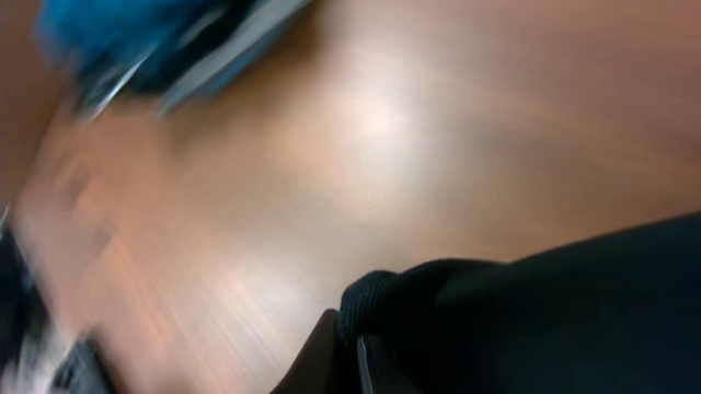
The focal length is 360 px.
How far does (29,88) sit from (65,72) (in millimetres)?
61

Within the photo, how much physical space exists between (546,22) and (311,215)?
9.43 inches

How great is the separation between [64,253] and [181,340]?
12.49 inches

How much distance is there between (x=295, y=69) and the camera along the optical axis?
368 mm

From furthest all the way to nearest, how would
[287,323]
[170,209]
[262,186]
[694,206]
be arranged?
[170,209] → [262,186] → [287,323] → [694,206]

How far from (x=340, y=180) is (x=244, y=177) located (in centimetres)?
11.9

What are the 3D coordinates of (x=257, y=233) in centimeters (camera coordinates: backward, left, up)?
(-36.0, 9.0, -3.8)

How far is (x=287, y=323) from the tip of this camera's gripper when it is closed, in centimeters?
25.2

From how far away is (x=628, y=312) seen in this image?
20.2 centimetres

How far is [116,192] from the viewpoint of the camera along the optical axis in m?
0.503

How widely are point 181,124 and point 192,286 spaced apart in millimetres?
204

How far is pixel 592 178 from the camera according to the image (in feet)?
0.744

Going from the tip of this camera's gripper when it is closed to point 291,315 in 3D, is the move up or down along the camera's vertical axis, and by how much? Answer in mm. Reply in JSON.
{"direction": "down", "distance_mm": 75}

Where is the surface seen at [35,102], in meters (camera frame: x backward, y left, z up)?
(-0.630, 0.558, 0.167)

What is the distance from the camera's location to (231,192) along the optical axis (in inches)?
15.22

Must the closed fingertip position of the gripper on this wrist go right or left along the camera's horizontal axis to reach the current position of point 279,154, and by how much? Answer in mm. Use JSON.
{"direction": "left", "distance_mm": 68}

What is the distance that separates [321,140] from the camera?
337mm

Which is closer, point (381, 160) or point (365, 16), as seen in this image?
point (381, 160)

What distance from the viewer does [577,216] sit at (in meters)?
0.228

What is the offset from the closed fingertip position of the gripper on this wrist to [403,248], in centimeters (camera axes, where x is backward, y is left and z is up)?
(-18.7, -4.5, -0.7)

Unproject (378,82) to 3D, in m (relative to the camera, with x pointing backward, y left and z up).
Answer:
(-0.316, -0.028, 0.101)

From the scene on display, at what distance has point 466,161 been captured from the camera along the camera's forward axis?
0.268 m

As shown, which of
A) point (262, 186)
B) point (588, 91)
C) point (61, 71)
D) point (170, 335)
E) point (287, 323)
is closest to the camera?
point (588, 91)

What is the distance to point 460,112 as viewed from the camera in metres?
0.275

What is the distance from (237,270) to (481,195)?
0.250m

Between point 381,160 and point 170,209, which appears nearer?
point 381,160

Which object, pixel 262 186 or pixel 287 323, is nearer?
pixel 287 323
